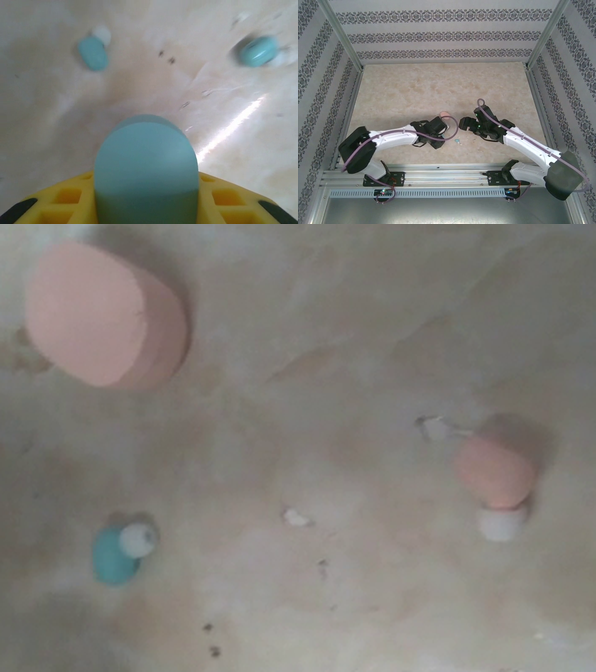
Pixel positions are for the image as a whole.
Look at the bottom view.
Check whether the width of the pink oval plastic charging case at (x=106, y=313) is under 6 cm. Yes or no?
Yes.

Can you measure the pink oval plastic charging case at (x=106, y=313) to the beige marbled tabletop at (x=580, y=292)?
Roughly 13.8 cm.

What depth would a depth sensor at the camera report for the pink oval plastic charging case at (x=106, y=313)?
Roughly 20.7 cm.

